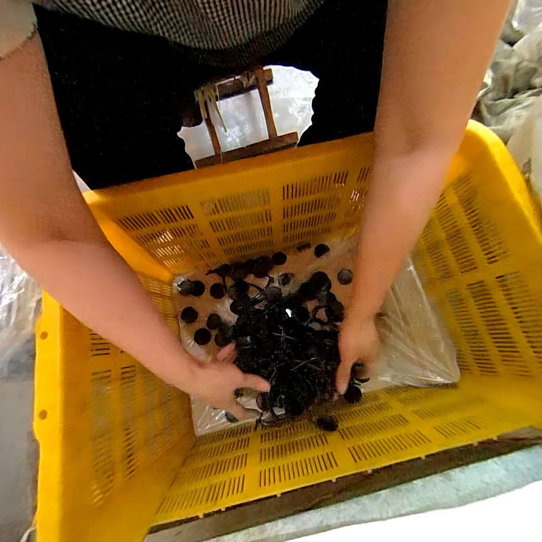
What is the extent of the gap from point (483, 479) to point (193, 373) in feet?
1.133

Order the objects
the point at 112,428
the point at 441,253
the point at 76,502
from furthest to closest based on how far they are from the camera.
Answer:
1. the point at 441,253
2. the point at 112,428
3. the point at 76,502

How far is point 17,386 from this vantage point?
53.1cm

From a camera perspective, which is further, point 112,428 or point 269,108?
point 269,108

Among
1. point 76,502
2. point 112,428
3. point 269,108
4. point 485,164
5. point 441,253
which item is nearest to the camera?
point 76,502

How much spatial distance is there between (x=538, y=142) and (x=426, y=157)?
194 mm

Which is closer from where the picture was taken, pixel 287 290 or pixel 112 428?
pixel 112 428

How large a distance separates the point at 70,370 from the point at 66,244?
15.0 centimetres

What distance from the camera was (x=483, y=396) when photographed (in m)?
0.398

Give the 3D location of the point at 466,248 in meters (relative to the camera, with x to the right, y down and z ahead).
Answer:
(0.314, -0.037, 0.393)

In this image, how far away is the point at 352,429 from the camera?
38.4 centimetres

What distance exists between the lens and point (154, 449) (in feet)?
1.230

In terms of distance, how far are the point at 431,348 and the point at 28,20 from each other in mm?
617

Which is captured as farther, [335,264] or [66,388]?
[335,264]

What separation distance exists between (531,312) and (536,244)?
3.65 inches

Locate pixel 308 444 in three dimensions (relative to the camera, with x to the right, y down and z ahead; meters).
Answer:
(0.057, 0.266, 0.373)

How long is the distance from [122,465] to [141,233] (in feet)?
1.072

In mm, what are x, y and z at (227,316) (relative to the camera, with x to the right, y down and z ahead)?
(-95, 98, 531)

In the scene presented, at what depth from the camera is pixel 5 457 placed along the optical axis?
513mm

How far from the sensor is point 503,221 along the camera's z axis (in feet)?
1.110

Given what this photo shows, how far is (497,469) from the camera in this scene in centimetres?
27.6

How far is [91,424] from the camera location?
0.293 m

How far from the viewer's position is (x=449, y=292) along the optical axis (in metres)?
0.436
